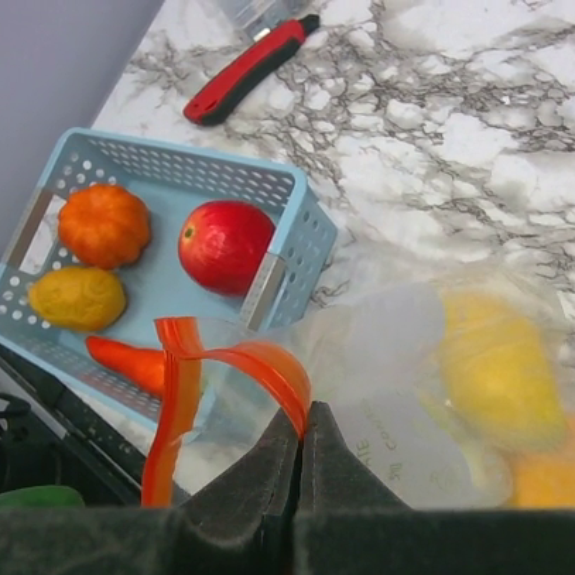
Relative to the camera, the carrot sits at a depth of 463 millimetres.
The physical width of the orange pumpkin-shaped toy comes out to 78 millimetres.
